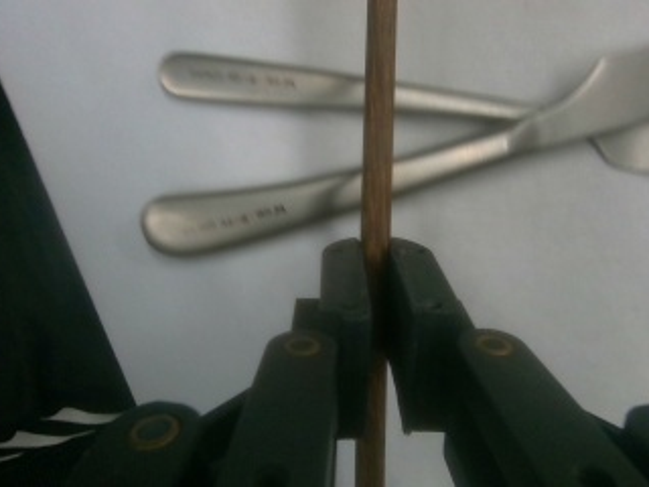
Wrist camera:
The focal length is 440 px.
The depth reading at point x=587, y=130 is 130 millimeters.
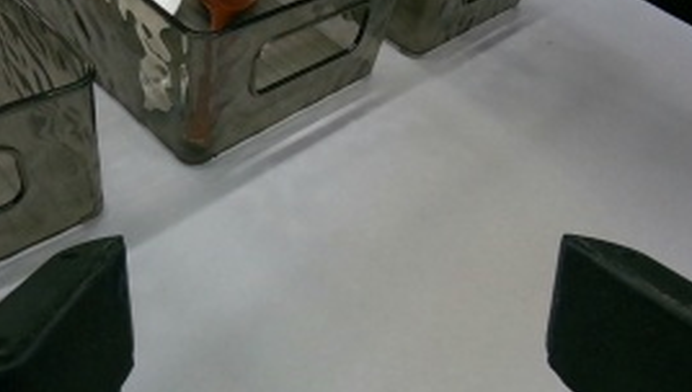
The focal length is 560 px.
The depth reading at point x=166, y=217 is 253 millimeters.
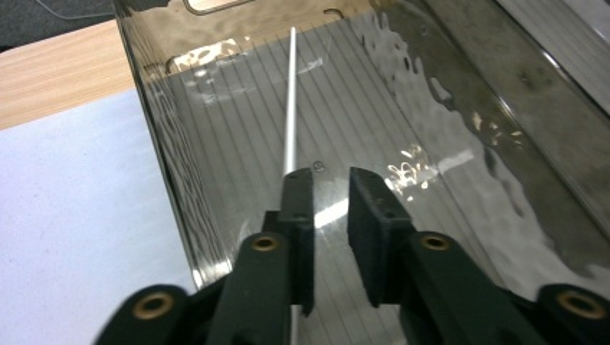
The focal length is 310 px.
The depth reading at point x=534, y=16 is 261 millimeters.
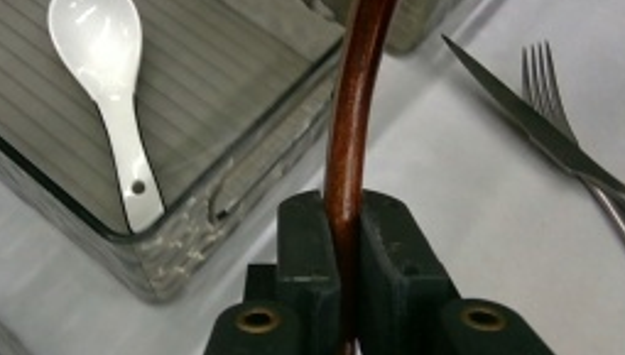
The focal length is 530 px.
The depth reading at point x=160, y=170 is 245 millimeters.
